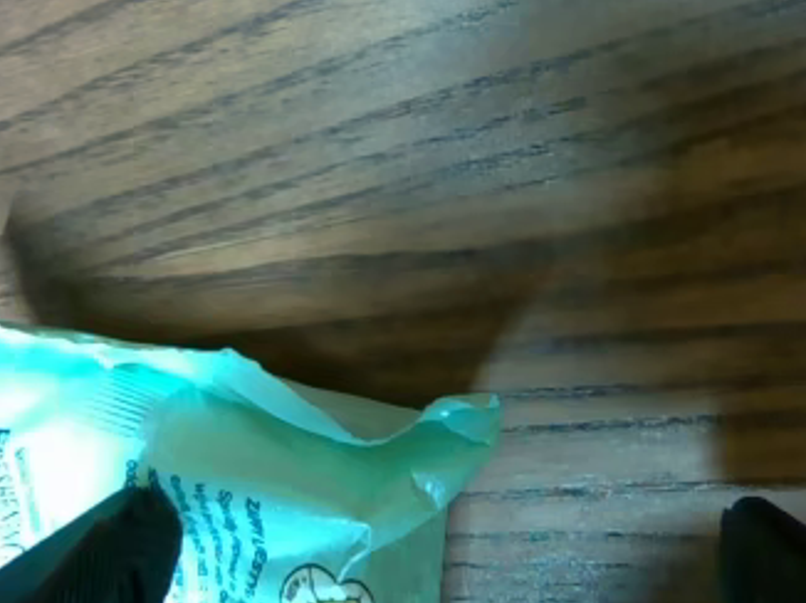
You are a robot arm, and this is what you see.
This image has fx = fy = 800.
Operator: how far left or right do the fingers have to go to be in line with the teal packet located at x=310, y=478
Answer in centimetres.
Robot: 1.5cm to the left.
